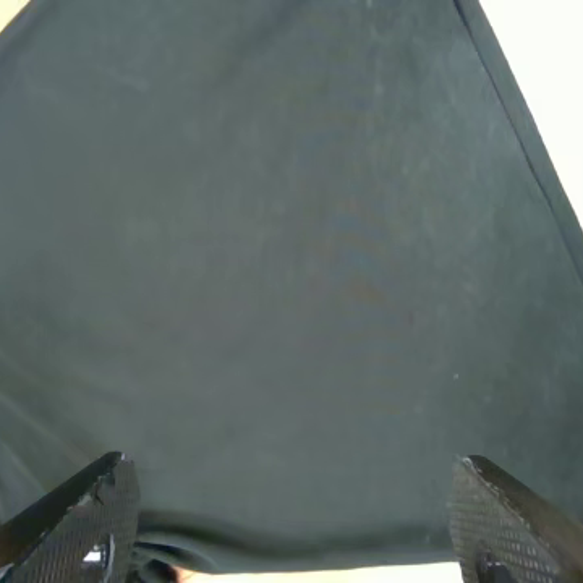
(1) Estimate the distance from the fingertips to the black cloth at pixel (237,272). (Unit: cm) Just the number.
Solution: 23.9
